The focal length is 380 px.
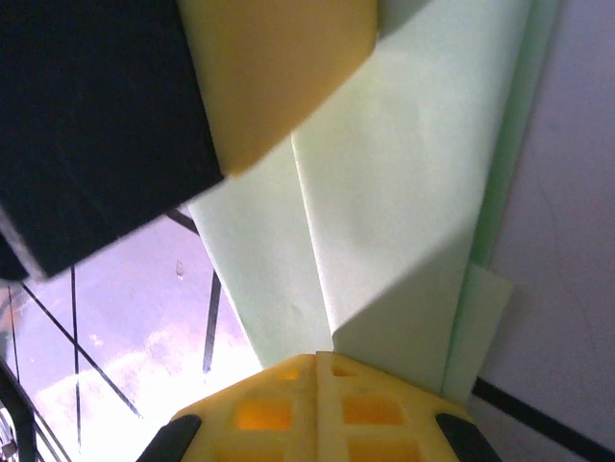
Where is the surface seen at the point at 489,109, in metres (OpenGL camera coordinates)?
(0.029, 0.020, -0.061)

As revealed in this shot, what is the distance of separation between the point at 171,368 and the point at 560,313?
0.13 meters

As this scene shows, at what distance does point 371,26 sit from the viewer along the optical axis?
65mm

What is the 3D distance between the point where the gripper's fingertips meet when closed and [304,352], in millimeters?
6

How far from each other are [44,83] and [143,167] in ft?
0.04

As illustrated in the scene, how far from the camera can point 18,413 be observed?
284mm

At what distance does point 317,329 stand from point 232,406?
30 mm

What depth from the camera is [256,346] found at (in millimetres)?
108

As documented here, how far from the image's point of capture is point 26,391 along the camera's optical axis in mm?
277

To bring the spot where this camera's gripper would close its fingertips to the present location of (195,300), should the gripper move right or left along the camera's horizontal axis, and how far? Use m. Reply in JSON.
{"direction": "left", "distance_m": 0.038}

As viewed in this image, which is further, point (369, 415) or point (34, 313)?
point (34, 313)

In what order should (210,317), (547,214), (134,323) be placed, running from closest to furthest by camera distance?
(547,214) → (210,317) → (134,323)

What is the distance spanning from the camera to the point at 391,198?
0.07 meters

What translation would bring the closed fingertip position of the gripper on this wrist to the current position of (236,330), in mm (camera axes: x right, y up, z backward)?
(-23, 6, -20)

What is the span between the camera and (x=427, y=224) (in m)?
0.07

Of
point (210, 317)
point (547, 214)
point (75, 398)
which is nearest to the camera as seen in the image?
point (547, 214)

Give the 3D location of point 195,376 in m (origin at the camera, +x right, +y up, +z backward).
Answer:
(-0.039, -0.050, -0.132)

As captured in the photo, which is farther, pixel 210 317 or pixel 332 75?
pixel 210 317

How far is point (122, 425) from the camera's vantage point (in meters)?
0.18

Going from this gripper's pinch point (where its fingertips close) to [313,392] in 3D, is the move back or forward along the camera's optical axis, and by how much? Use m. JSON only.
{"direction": "back", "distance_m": 0.021}

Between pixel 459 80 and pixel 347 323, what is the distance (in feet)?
0.17

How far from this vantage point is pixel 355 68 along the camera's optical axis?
2.54 inches

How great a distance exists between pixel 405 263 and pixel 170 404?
12.0cm

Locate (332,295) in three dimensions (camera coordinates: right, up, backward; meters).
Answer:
(0.006, -0.014, -0.086)

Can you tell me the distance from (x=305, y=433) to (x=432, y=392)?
0.103 ft

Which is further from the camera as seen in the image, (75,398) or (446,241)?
(75,398)

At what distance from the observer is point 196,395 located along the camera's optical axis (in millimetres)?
134
